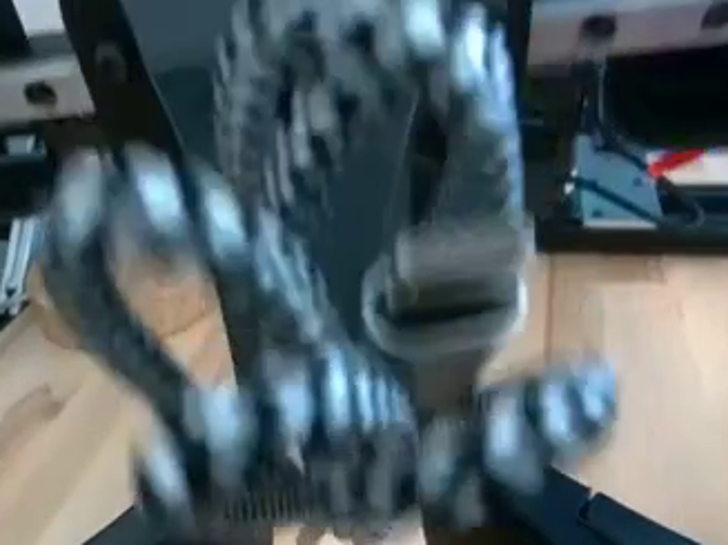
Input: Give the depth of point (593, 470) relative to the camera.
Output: 0.347 m
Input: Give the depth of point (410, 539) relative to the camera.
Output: 0.317 m
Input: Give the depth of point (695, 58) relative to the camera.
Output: 0.144 m
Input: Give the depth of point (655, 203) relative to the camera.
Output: 0.517 m
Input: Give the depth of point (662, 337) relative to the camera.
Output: 0.430 m
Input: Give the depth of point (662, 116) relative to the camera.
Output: 0.144 m
